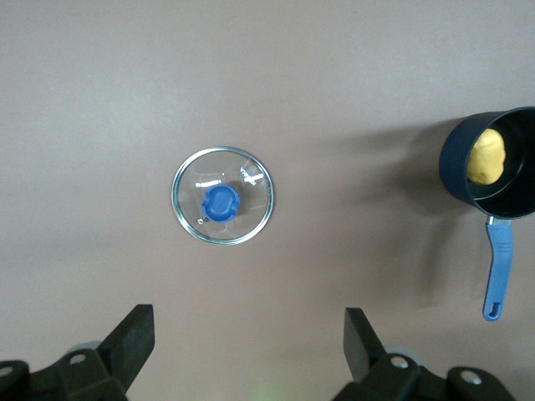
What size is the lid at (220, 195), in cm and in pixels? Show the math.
Real size ≈ 17.3 cm
Endpoints: (171, 195), (272, 195)
Size in the image = 272 - 171 = 101 px
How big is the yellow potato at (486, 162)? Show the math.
Real size ≈ 8.4 cm
Endpoints: (483, 183), (491, 129)
Size in the image = √((491 - 483)² + (183 - 129)²) = 55 px
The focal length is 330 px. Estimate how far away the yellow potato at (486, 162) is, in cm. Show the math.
Distance = focal length × real size / size in the image = 330 × 8.4 / 55 = 50.4 cm
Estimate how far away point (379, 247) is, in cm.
59.6
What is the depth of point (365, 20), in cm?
50.2
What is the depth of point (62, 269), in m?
0.579
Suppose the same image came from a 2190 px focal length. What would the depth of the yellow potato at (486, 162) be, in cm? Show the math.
Distance = focal length × real size / size in the image = 2190 × 8.4 / 55 = 334.5 cm
